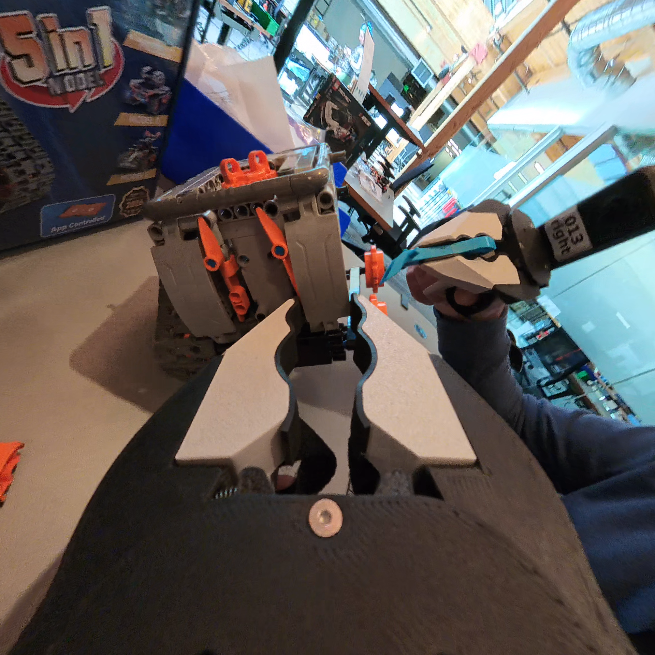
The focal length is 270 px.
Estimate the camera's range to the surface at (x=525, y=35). Maybe 256.3 cm.
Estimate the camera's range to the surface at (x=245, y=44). Maybe 294.3 cm.
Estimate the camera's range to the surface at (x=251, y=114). Maybe 27.5 cm.
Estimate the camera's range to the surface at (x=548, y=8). Maybe 244.0 cm.
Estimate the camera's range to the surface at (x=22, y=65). Maybe 12.0 cm.
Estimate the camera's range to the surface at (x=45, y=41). Maybe 12.1 cm.
